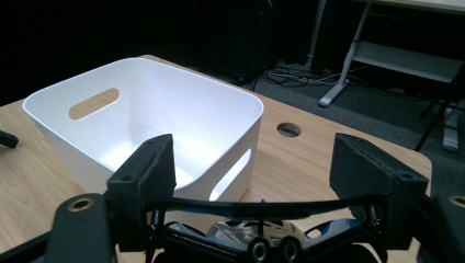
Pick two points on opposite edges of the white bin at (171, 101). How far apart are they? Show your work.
Actual size ≈ 24.3 cm
Edges: (34, 119), (257, 134)
Size in the image = sqrt((257 - 34)^2 + (134 - 119)^2) = 224 px
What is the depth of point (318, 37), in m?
1.99
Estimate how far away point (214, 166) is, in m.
0.21
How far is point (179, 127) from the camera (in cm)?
42.6
